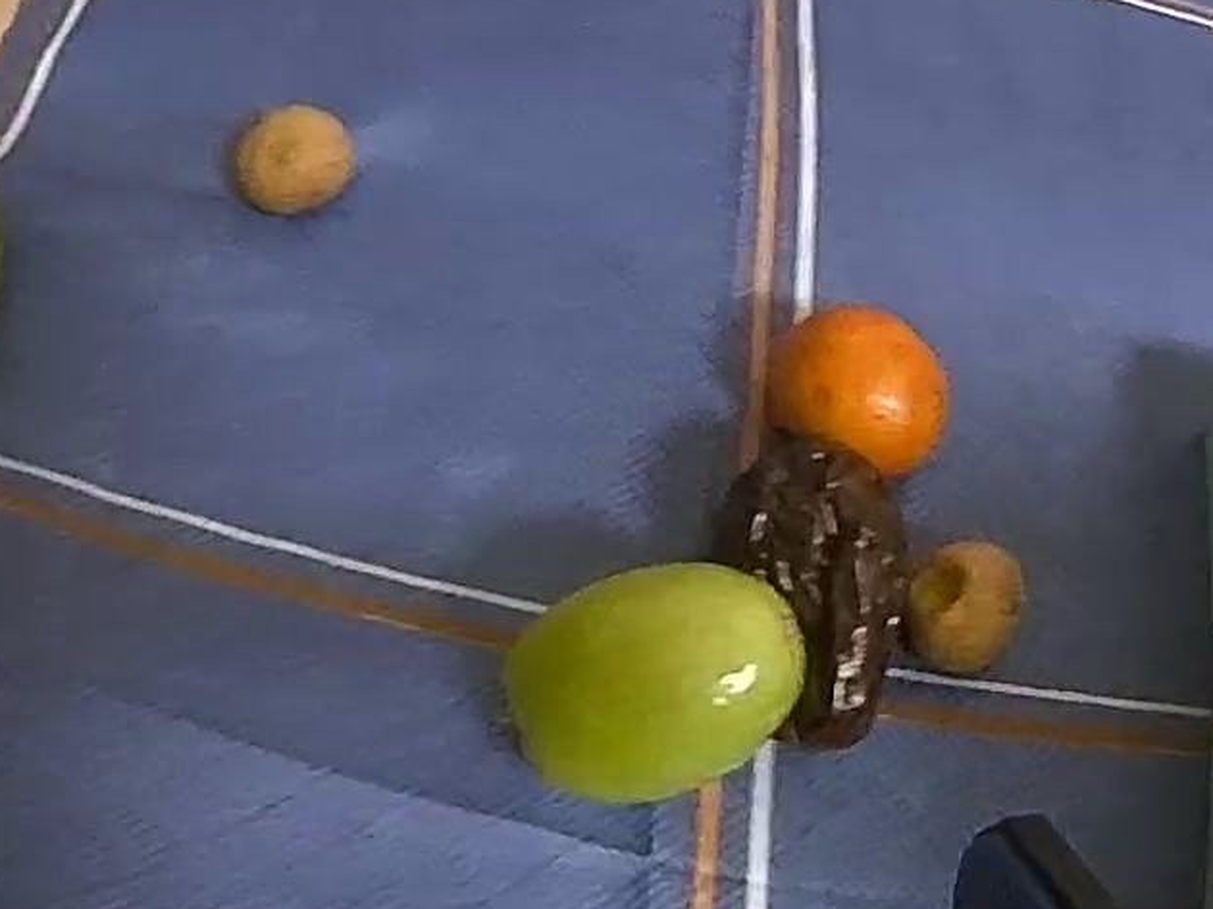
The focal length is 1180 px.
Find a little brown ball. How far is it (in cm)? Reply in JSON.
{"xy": [295, 158], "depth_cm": 26.0}
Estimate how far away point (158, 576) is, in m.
0.23
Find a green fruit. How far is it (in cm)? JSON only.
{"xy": [651, 684], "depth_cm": 18.2}
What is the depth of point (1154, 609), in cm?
21.8
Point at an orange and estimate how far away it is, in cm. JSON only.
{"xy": [853, 386], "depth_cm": 21.6}
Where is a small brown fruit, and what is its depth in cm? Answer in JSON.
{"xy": [965, 607], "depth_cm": 20.3}
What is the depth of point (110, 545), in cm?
23.3
